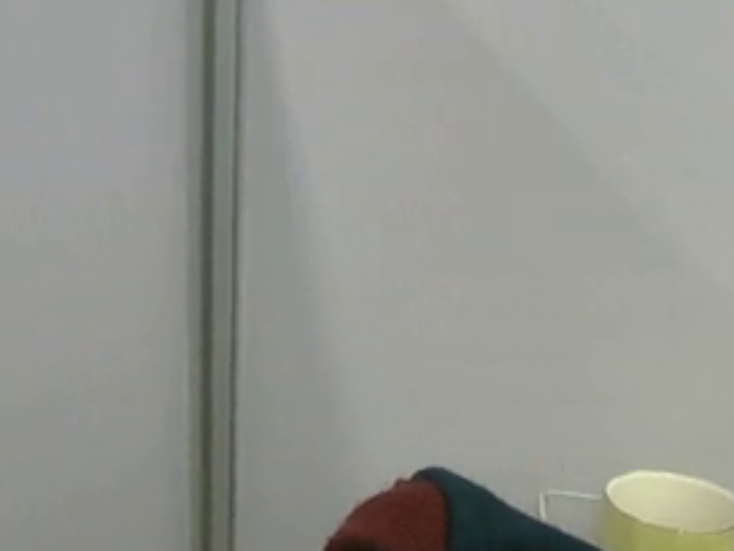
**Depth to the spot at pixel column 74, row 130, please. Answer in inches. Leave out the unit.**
22.9

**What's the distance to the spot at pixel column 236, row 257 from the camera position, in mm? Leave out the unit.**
756

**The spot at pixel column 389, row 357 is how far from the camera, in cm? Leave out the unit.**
75.2

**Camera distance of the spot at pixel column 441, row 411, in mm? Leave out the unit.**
752

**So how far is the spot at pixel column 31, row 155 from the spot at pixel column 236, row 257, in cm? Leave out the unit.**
22.5

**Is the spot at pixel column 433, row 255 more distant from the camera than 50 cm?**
Yes

